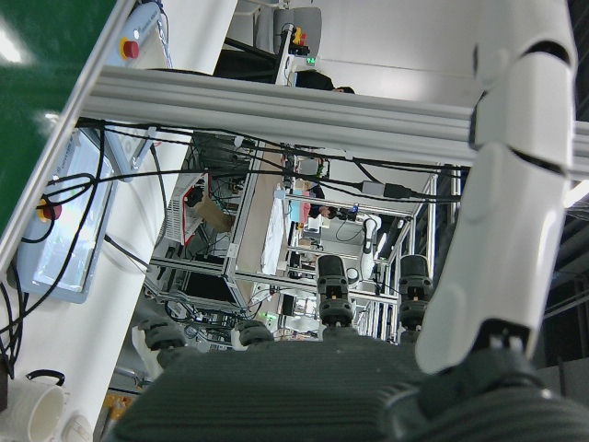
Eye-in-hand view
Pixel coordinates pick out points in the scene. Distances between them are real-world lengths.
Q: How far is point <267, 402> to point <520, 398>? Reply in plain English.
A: A string stretched from point <267, 402> to point <520, 398> would measure 1.6in.
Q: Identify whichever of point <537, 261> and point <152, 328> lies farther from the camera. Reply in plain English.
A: Out of point <537, 261> and point <152, 328>, the one further from the camera is point <152, 328>.
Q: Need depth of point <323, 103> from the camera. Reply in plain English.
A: The camera is separated from point <323, 103> by 19.4in.
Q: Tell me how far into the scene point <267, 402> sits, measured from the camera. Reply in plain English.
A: The estimated depth of point <267, 402> from the camera is 3.1in.
